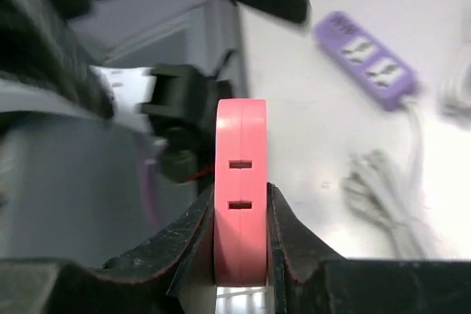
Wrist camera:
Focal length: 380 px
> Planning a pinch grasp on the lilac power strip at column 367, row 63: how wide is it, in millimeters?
53 mm.
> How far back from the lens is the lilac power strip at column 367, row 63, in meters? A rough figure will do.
0.46 m.
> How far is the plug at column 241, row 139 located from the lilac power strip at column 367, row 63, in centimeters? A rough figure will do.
38 cm.
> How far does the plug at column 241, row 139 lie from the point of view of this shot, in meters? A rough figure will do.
0.12 m.
